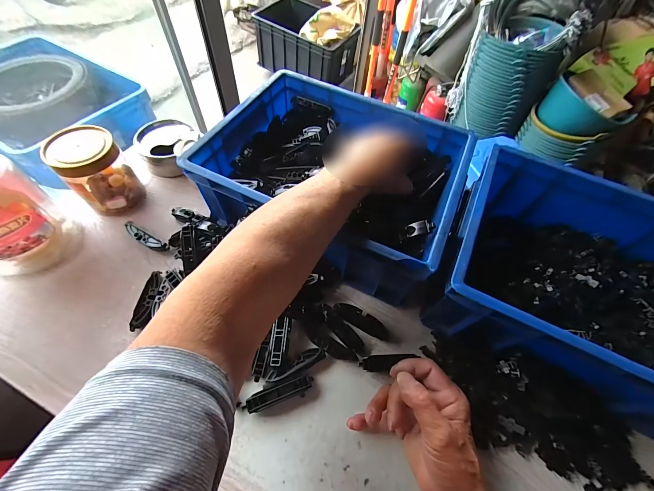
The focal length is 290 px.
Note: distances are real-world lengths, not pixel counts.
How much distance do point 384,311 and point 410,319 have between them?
1.46 inches

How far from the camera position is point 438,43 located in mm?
1329

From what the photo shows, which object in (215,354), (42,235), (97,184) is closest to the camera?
(215,354)

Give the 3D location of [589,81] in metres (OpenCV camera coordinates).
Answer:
(0.972, -0.605, 1.062)

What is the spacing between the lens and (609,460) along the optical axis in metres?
0.316

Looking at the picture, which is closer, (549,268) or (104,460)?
(104,460)

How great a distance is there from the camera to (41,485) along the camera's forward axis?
0.117 meters

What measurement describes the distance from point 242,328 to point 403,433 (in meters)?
0.235

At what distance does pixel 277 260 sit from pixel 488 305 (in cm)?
21.6

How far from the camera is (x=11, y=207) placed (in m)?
0.339

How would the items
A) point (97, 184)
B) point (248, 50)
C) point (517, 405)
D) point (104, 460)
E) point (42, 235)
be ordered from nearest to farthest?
point (104, 460) → point (517, 405) → point (42, 235) → point (97, 184) → point (248, 50)

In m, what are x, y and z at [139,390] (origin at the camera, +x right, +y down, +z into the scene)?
(-0.097, 0.075, 0.148)

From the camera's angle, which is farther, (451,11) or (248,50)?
(248,50)

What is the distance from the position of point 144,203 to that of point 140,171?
0.064 m

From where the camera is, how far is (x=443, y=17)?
1251 mm

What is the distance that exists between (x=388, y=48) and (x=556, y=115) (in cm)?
102.2

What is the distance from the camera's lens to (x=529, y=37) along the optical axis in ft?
3.233

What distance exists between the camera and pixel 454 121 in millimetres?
1349

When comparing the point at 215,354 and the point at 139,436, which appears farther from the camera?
the point at 215,354

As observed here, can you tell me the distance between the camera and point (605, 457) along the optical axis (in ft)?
1.037

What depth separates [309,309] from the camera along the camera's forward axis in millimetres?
393

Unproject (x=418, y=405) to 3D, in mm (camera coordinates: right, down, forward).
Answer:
(85, 150, 269)

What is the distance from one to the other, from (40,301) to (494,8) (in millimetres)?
1528
